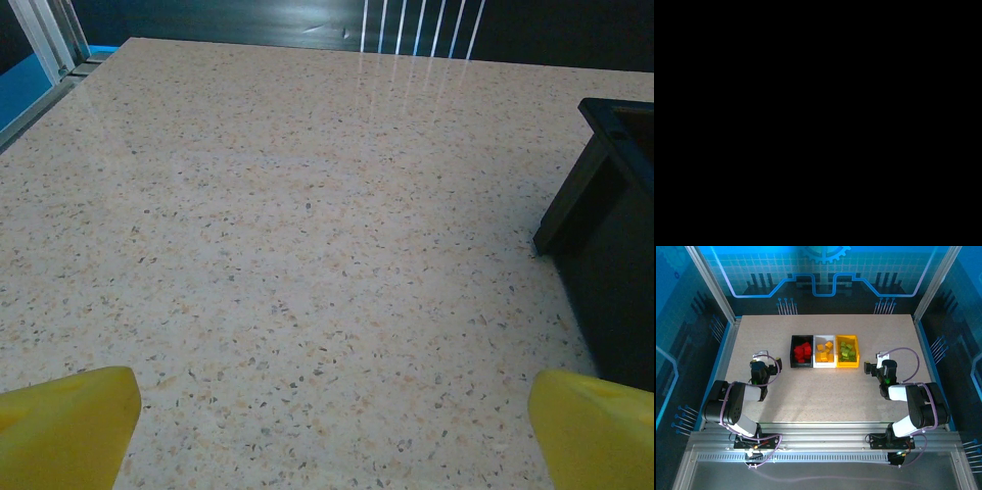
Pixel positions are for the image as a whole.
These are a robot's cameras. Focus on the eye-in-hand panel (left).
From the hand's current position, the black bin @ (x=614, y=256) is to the right.
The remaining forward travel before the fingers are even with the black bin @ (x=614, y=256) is 8.9 centimeters.
